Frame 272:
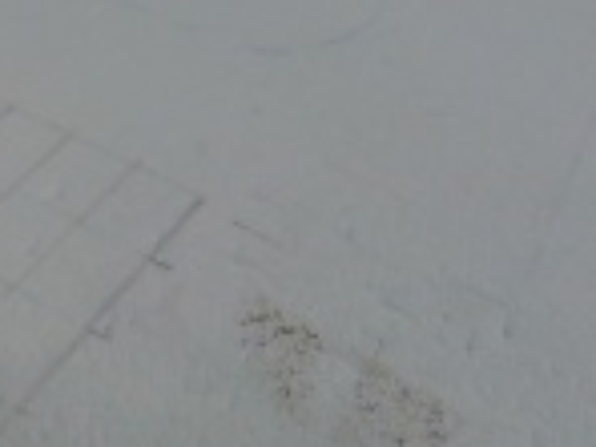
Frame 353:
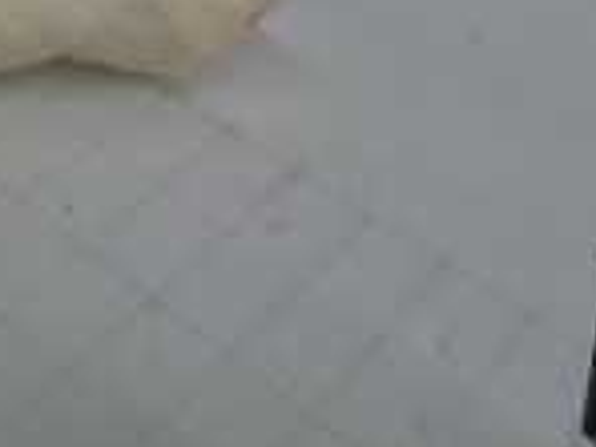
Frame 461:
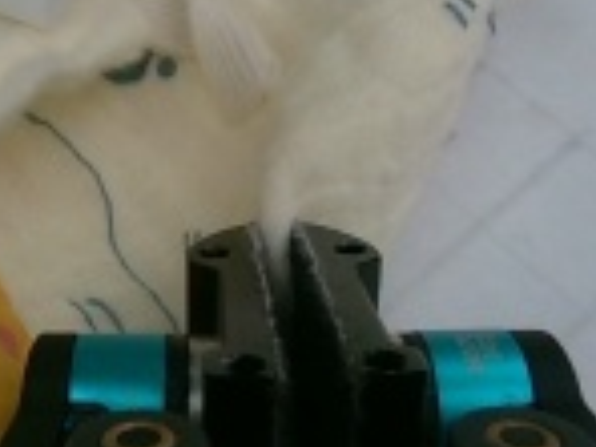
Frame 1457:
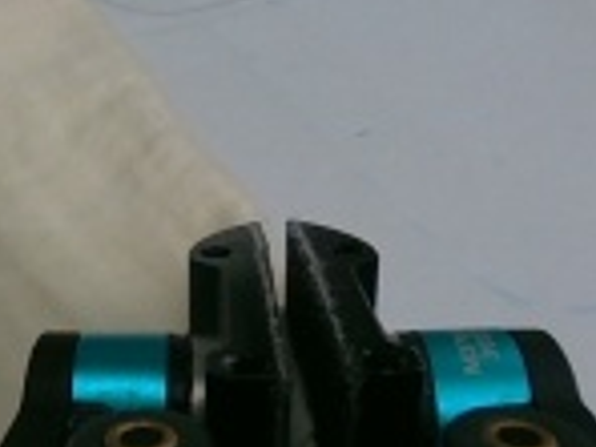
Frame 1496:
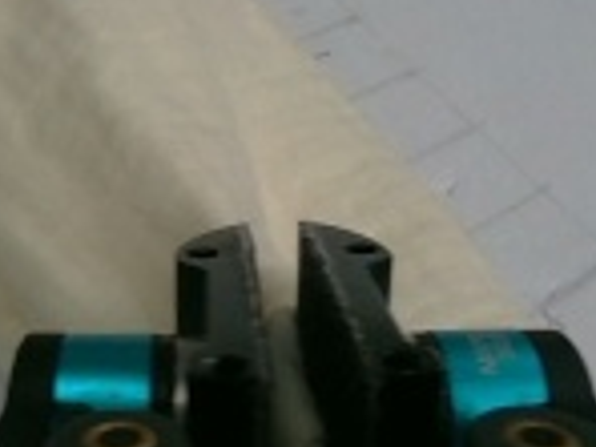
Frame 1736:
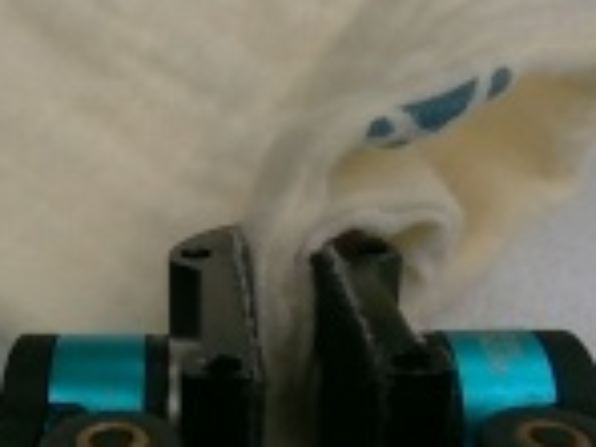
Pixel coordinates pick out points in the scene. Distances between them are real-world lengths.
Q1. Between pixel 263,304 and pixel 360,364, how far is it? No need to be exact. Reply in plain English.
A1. I'd say 2 centimetres.

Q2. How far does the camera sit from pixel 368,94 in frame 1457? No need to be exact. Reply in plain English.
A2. Looks like 25 centimetres.

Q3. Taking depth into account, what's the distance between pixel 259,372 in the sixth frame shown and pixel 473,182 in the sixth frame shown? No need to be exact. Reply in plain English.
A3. It's about 5 centimetres.

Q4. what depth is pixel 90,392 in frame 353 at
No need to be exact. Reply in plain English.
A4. Roughly 16 centimetres from the viewpoint.

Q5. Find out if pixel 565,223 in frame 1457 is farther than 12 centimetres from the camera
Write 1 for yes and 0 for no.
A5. 1

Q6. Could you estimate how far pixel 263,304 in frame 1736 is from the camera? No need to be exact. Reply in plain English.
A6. Roughly 10 centimetres from the viewpoint.

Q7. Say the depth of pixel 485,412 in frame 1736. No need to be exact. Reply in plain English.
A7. I'd estimate 8 centimetres.

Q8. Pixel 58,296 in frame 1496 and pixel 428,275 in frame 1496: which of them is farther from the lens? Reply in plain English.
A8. Pixel 428,275 in frame 1496 is the more distant one.

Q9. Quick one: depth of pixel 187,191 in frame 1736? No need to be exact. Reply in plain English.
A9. The depth is 11 centimetres.

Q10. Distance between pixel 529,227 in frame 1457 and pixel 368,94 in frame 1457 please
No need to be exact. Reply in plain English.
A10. The distance is about 6 centimetres.

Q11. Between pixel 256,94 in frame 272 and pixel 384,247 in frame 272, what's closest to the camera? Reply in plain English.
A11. Pixel 384,247 in frame 272 is in front.

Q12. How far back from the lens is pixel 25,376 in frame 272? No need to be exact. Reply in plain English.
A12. Estimated at 17 centimetres.

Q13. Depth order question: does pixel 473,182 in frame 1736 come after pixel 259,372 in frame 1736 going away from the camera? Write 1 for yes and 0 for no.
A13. 1

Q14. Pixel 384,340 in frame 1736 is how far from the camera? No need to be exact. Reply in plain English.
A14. The camera is 8 centimetres from pixel 384,340 in frame 1736.

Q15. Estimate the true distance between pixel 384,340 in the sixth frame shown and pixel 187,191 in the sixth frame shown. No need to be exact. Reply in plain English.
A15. Just about 4 centimetres.

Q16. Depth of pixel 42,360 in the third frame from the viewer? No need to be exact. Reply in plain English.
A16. Pixel 42,360 in the third frame sits about 8 centimetres away.

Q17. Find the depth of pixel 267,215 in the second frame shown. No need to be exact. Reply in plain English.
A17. Estimated at 19 centimetres.

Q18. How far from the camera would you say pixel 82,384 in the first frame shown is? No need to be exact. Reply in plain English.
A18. It's about 17 centimetres away.

